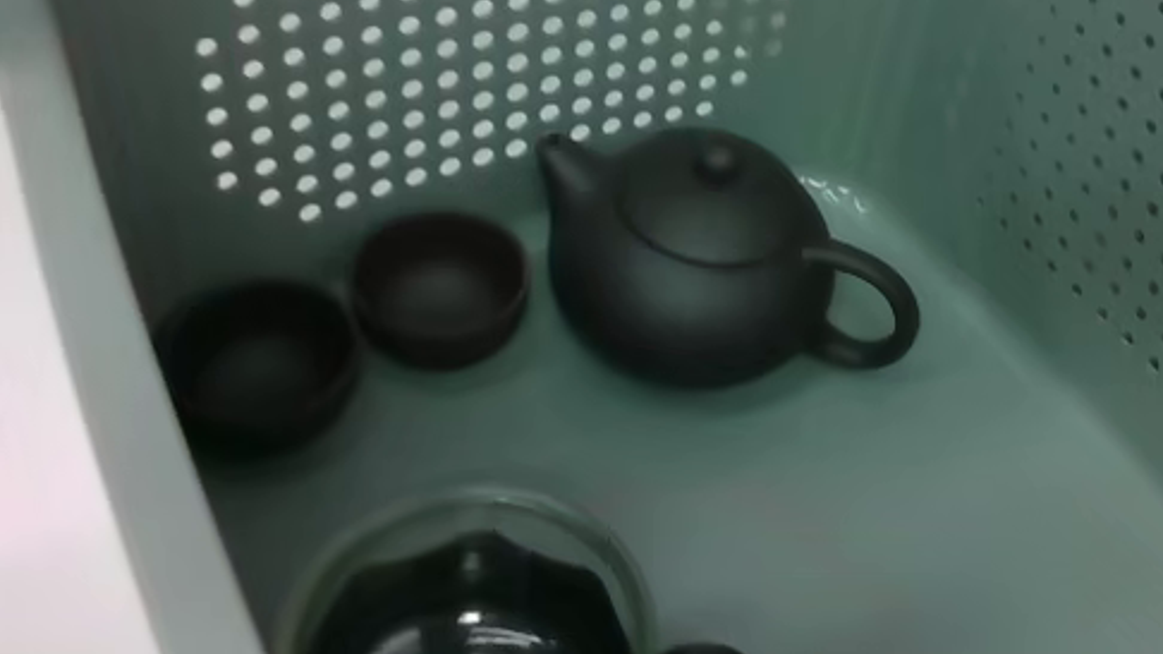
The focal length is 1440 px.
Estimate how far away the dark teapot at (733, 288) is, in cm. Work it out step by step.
Real span ≈ 6.8 cm
Opposite edges: (715, 131), (744, 381)
Span in the image = √((744 − 715)² + (381 − 131)²) = 252 px
Depth = focal length × real span / span in the image = 1440 × 6.8 / 252 = 38.9 cm
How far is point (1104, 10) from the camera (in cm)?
38.3
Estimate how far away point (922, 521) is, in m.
0.393
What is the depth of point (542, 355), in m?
0.411
